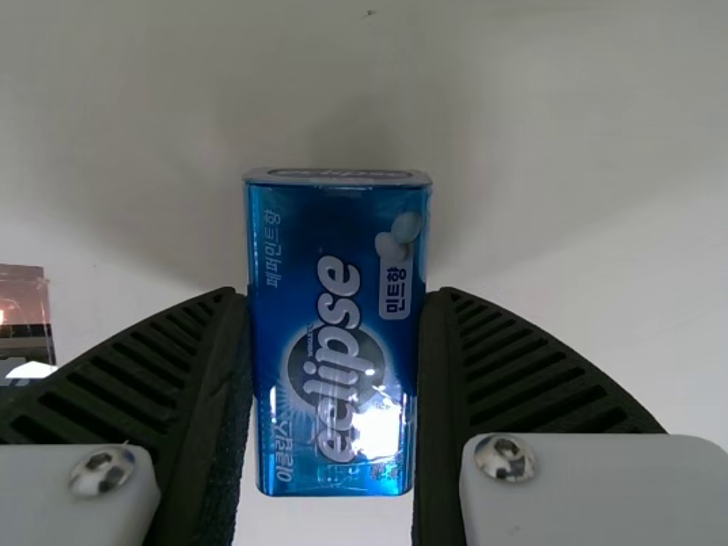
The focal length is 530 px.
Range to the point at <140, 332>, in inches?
4.1

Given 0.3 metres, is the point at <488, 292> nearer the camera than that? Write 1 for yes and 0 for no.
1

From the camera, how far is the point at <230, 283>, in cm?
14.0

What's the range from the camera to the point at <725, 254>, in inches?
6.0

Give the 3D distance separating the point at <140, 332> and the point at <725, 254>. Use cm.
15.8

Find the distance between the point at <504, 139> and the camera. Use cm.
13.3

